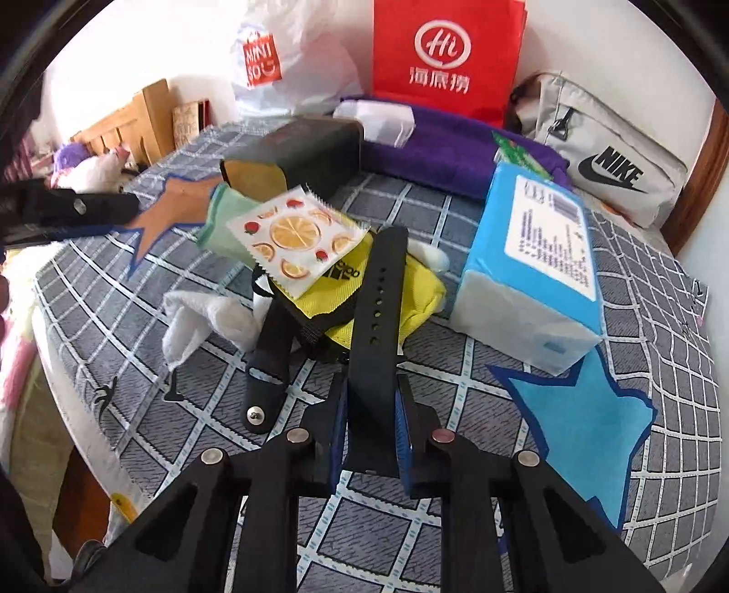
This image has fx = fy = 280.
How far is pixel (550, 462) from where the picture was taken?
12.2 cm

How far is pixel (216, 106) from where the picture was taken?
57.2 cm

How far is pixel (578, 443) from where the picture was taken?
12.5 cm

